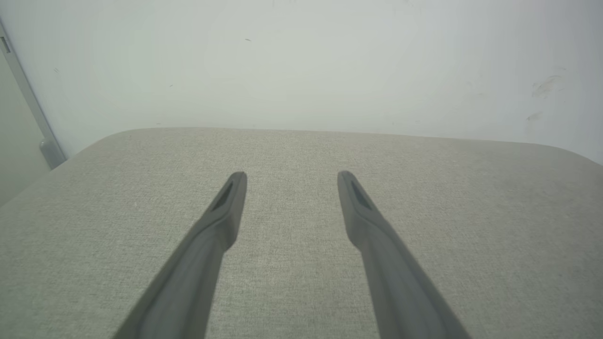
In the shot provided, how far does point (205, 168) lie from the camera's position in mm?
348

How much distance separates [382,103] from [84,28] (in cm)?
79.0

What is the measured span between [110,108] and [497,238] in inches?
35.54

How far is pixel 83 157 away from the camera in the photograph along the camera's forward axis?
38.5 cm

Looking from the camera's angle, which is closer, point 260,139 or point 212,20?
point 260,139

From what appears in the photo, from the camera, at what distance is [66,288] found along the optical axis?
18.9cm

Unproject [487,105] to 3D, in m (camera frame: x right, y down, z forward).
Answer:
(0.544, -0.160, 0.651)

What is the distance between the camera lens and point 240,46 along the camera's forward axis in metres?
0.57

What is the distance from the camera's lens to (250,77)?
2.001ft

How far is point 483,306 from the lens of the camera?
0.20 m

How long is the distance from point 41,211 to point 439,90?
83.3 centimetres

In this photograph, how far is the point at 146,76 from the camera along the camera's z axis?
0.61m

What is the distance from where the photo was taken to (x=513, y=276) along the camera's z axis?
0.716 feet

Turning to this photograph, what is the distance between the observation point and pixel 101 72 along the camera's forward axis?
0.60 meters

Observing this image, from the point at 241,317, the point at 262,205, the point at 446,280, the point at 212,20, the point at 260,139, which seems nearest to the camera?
the point at 241,317

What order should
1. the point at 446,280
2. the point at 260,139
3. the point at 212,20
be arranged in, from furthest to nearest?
1. the point at 212,20
2. the point at 260,139
3. the point at 446,280

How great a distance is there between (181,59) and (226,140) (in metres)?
0.31

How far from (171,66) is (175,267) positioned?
66.9 centimetres

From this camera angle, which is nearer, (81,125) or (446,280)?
(446,280)

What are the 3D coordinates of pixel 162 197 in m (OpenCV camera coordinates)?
(-0.171, 0.047, 0.287)

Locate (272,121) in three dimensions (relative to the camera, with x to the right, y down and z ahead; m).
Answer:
(-0.077, -0.113, 0.671)

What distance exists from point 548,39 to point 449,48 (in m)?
0.27
